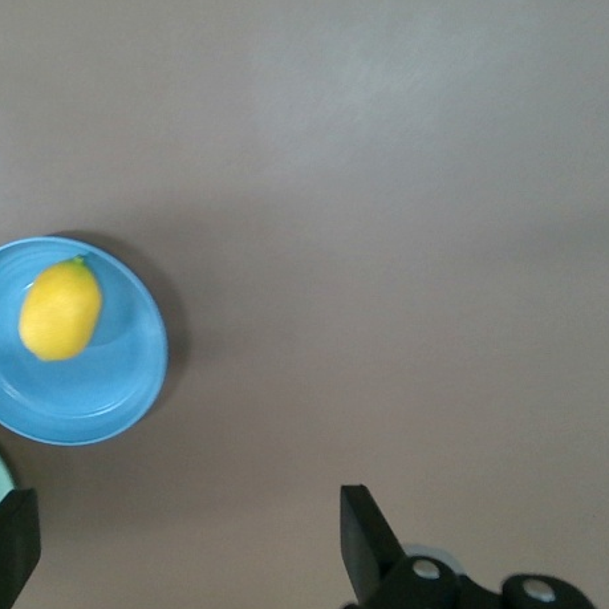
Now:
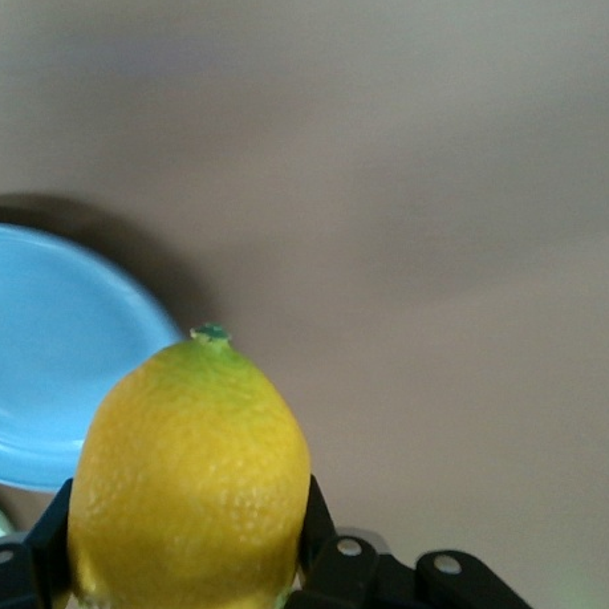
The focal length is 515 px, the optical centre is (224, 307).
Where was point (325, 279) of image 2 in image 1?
[249, 287]
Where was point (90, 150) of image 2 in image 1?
[123, 206]
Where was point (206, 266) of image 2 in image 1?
[180, 277]
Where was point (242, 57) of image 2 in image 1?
[205, 163]
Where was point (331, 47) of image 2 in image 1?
[248, 161]
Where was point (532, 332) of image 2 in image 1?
[372, 327]
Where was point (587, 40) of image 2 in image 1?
[366, 165]
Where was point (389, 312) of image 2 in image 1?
[287, 311]
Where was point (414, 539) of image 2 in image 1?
[321, 510]
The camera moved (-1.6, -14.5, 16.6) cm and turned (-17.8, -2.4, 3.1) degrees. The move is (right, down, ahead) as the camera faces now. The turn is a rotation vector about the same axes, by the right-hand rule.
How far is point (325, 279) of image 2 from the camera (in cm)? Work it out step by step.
Same point in image 1: (249, 287)
Lens distortion: small
Without the rotation = (249, 287) rotated by (17.8, 2.4, -3.1) degrees = (267, 117)
Shift in y = 117 − 279 = -162 px
Pixels from centre = 117 − 307 = -190 px
Depth = (focal length × move down − pixels from centre × move ahead) / shift = (515 × (-14.5) − (-190) × 16.6) / (-162) = (-7467.5 − (-3154)) / (-162) = -4313.5 / (-162) = 26.6 cm
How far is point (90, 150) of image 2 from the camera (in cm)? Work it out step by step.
Same point in image 1: (123, 206)
Lens distortion: small
Without the rotation = (123, 206) rotated by (17.8, 2.4, -3.1) degrees = (124, 31)
Shift in y = 31 − 150 = -119 px
Pixels from centre = 31 − 307 = -276 px
Depth = (focal length × move down − pixels from centre × move ahead) / shift = (515 × (-14.5) − (-276) × 16.6) / (-119) = (-7467.5 − (-4581.6)) / (-119) = -2885.9 / (-119) = 24.3 cm
